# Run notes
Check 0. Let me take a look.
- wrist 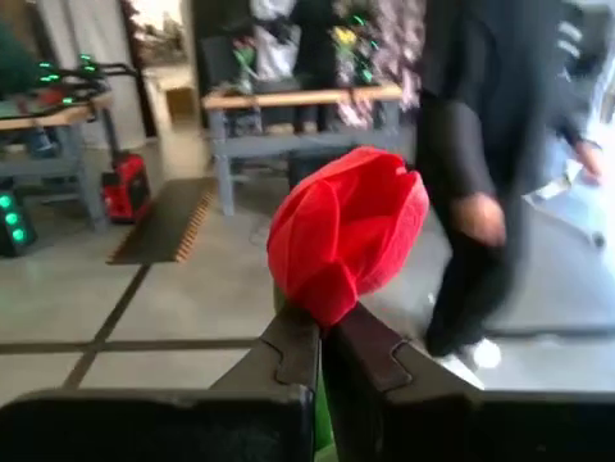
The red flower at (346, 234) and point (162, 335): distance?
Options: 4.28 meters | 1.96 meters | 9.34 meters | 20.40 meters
1.96 meters

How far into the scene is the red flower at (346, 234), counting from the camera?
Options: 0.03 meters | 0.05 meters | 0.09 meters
0.09 meters

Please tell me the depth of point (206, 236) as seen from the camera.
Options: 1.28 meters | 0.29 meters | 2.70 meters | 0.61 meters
2.70 meters

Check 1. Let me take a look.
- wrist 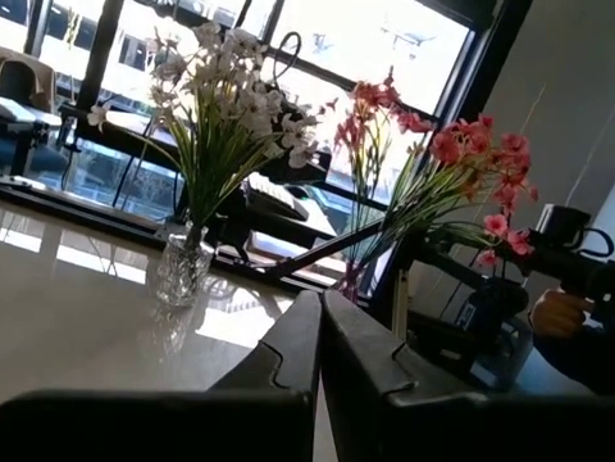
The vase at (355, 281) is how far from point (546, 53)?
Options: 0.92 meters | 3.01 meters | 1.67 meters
3.01 meters

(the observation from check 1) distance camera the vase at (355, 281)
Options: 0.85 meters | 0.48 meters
0.85 meters

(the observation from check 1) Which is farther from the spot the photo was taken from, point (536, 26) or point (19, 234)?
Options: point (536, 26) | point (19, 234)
point (536, 26)

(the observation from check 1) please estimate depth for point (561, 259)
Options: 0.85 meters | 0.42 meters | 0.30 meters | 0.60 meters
0.60 meters

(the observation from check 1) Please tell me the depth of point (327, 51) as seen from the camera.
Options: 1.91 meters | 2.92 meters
2.92 meters

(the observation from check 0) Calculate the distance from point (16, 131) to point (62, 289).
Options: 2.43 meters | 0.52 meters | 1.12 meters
1.12 meters

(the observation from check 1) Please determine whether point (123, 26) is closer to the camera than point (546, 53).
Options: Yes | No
Yes

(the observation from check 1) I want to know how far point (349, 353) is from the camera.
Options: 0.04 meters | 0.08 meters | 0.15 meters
0.08 meters

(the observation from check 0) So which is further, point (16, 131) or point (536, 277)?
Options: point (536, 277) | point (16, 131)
point (16, 131)

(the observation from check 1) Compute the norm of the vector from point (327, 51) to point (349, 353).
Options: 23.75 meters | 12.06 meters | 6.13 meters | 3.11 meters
3.11 meters

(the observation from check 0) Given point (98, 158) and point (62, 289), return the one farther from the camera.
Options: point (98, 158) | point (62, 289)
point (98, 158)

